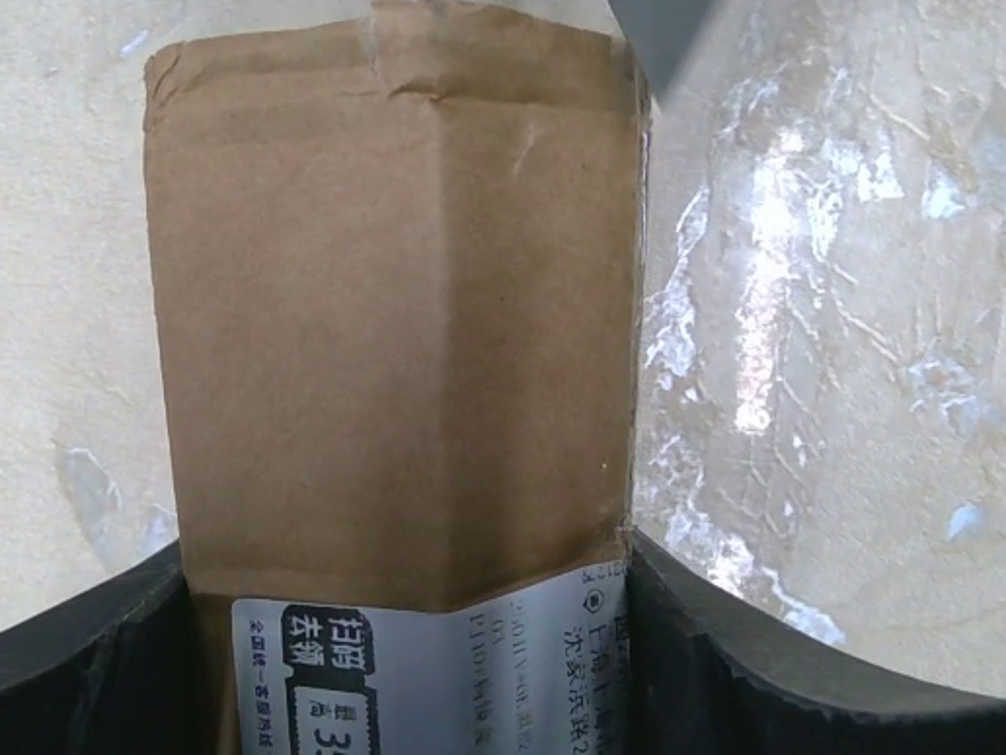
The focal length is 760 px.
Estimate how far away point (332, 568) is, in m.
0.10
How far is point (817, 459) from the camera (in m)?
0.18
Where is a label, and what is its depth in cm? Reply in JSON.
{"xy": [439, 738], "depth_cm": 9.8}
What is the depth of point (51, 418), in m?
0.20
